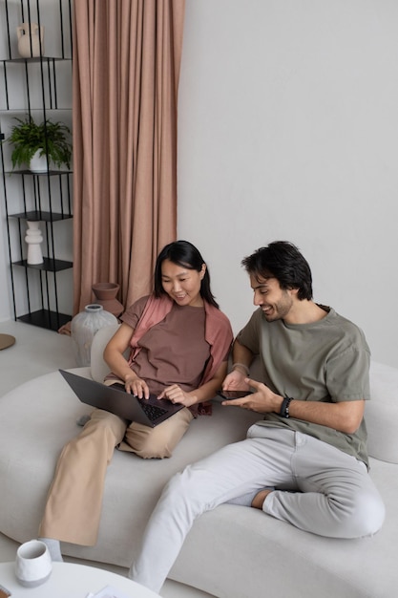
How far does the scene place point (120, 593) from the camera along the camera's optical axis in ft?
4.27

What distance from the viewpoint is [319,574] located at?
5.03ft

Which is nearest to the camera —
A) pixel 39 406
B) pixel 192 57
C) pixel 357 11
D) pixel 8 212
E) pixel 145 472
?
pixel 145 472

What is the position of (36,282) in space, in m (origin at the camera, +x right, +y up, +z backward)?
(-1.10, 0.11, -4.36)

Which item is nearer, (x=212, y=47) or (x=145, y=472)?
(x=145, y=472)

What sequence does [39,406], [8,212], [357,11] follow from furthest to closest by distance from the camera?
[8,212]
[357,11]
[39,406]

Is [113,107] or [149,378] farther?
[113,107]

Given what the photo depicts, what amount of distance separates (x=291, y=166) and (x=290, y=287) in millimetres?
1344

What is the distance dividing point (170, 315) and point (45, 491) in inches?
27.3

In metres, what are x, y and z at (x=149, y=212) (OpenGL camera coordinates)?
(-0.27, 0.47, -3.47)

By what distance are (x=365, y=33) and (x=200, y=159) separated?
101 cm

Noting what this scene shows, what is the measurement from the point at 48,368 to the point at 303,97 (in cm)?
191

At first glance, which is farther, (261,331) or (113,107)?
(113,107)

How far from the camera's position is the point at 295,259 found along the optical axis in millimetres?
1834

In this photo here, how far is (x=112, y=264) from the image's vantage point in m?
3.65

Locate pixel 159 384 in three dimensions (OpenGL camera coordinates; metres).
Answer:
(-0.13, -0.28, -2.10)

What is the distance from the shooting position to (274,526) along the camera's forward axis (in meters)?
1.64

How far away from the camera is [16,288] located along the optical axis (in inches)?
169

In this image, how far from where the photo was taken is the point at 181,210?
137 inches

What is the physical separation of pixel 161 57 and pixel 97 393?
6.48ft

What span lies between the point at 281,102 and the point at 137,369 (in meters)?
1.53

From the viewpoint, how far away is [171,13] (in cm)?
316

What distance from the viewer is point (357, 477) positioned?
1.67 metres
